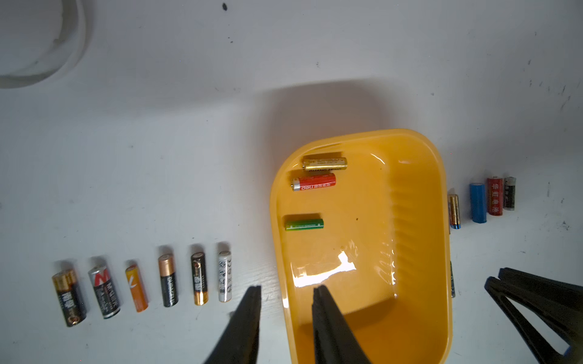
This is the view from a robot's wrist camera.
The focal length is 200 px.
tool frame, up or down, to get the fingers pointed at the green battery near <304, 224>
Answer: down
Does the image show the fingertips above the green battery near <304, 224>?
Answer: no
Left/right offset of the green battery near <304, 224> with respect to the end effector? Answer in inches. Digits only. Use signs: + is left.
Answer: -0.7
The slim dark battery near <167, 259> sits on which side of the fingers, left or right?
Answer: left
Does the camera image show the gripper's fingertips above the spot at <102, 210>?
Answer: no
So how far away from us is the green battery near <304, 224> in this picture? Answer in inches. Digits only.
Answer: 9.0
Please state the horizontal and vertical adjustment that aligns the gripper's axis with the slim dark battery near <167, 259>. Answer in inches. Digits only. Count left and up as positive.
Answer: [4.8, -2.9]
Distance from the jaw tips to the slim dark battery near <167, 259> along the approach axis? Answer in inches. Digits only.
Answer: 3.4
